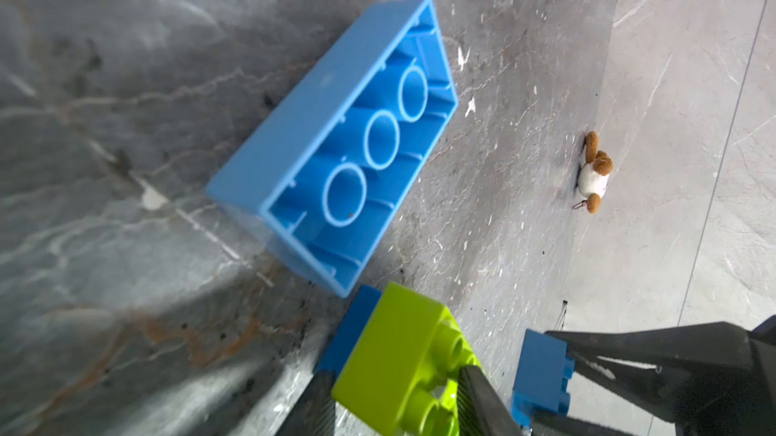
(1) Would the chunky blue plastic brick at x=363, y=153 need a longer hook than the small blue brick at x=339, y=350 to pull it in to the camera?
[a] no [b] yes
Solution: a
(2) Scanning the photo from top to bottom, which of the lime-green brick at x=409, y=354 or the chunky blue plastic brick at x=363, y=153 would you reach first?
[a] the chunky blue plastic brick [b] the lime-green brick
Solution: a
